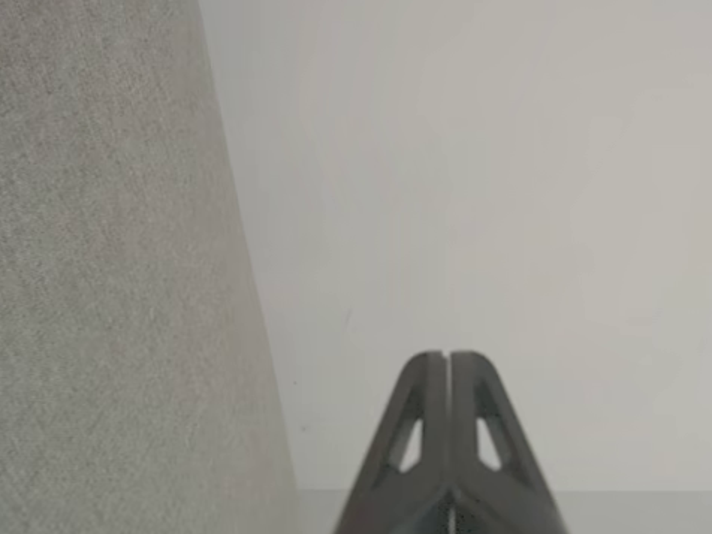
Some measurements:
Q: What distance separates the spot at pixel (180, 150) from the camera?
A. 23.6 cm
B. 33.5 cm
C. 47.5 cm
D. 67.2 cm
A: B
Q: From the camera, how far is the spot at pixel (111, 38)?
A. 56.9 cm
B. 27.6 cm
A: B
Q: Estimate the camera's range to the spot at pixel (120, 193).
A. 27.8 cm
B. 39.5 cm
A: A
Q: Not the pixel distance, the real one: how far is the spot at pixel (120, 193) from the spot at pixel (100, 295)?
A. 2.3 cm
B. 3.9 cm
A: B
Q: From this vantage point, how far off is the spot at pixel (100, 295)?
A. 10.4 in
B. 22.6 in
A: A
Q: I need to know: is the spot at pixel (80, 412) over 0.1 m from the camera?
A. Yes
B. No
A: A
